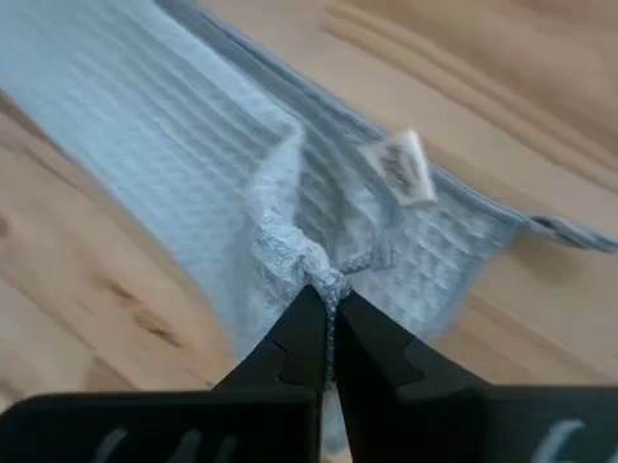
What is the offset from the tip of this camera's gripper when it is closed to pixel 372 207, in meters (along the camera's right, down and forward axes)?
(0.017, -0.028, 0.040)

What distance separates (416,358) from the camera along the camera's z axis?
0.07m

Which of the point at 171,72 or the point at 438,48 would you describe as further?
the point at 171,72

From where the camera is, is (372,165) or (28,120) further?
(28,120)

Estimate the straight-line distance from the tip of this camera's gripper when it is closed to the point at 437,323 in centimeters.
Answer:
6.2

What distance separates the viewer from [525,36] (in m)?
0.13

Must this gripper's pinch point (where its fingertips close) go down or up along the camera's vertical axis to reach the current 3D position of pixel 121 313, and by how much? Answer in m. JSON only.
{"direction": "down", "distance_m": 0.023}

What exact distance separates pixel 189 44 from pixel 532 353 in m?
0.18

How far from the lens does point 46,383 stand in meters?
0.25

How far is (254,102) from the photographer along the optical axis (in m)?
0.16

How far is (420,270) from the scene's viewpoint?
0.15 metres

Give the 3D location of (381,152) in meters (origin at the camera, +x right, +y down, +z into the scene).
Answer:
(0.025, -0.028, 0.148)

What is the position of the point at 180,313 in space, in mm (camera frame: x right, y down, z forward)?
(-62, 39, 199)

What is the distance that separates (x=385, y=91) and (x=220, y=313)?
0.12 meters

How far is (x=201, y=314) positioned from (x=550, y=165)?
0.15 meters

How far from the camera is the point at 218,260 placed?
18.5 centimetres

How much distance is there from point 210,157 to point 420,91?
0.289 ft

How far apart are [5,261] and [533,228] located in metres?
0.27

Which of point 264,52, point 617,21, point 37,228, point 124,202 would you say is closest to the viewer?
point 617,21

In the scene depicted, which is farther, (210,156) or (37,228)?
(37,228)

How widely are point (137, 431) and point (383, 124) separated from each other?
0.14 m

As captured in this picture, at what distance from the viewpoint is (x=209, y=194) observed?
0.593 feet

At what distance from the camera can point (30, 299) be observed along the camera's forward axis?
0.24 m

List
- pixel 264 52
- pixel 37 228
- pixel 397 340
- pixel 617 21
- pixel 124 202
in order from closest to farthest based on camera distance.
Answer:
1. pixel 397 340
2. pixel 617 21
3. pixel 264 52
4. pixel 124 202
5. pixel 37 228

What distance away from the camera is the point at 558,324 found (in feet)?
0.47

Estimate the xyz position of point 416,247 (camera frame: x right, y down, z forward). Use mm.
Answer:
(38, 6, 150)

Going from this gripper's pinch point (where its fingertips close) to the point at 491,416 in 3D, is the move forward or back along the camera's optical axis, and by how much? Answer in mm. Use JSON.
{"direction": "back", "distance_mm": 73}
